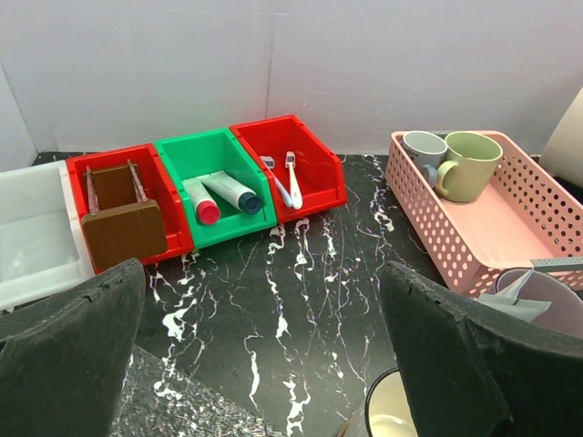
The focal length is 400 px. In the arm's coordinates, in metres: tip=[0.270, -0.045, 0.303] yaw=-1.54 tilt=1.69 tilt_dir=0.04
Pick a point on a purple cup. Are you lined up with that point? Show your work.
Purple cup: pixel (566, 318)
Where the gripper would land, going straight down: below the image
Gap right in the image: about 0.312 m
Gap up in the image: about 0.120 m
Image right, in the arm's axes = (cos(yaw), sin(yaw)) = (cos(-1.54), sin(-1.54)) = (0.031, -1.000)
Image up, in the arm's axes = (-sin(yaw), cos(yaw)) = (1.000, 0.031)
Move = gap right * image right + gap up * image up = 0.312 * (0.031, -1.000) + 0.120 * (1.000, 0.031) = (0.130, -0.308) m
Goal = tip + move = (0.270, -0.045) + (0.130, -0.308) = (0.400, -0.353) m
Distance to move = sqrt(0.130^2 + (-0.308)^2) = 0.334 m
Lined up (within 0.02 m)? 0.334 >= 0.02, so no
